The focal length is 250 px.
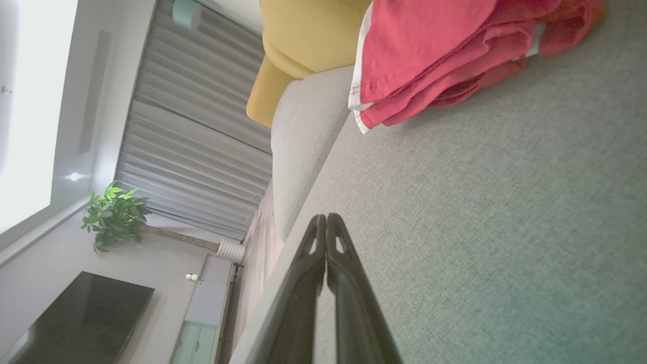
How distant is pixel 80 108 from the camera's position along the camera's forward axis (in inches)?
104.41

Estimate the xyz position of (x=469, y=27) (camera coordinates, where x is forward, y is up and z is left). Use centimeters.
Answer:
(13.0, 9.4, -7.8)

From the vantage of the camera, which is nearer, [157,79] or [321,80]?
[321,80]

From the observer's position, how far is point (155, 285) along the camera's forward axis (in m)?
2.830

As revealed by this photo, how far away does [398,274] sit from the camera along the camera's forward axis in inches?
7.35

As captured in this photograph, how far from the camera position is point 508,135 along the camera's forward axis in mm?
148

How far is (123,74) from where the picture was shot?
9.590 feet

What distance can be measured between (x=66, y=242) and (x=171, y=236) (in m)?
1.091

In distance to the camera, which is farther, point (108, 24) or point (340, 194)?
point (108, 24)

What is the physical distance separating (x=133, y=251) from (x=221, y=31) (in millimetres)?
3001

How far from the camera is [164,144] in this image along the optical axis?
3.495m

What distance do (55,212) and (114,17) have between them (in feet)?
7.663

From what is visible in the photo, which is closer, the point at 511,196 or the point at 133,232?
the point at 511,196

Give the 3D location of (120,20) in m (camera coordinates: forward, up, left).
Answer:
(2.650, 2.029, 2.280)

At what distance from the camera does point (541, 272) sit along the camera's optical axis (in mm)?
115

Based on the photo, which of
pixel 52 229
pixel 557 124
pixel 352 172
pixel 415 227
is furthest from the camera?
pixel 52 229

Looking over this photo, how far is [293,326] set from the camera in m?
0.061

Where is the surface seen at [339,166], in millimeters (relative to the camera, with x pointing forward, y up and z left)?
(358, 51, -22)

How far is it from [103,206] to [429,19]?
4.140m

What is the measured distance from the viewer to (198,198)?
12.877 feet

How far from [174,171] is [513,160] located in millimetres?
4246

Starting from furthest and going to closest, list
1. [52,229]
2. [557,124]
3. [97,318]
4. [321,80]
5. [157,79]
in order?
[157,79]
[52,229]
[97,318]
[321,80]
[557,124]

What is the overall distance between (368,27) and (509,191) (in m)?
0.191
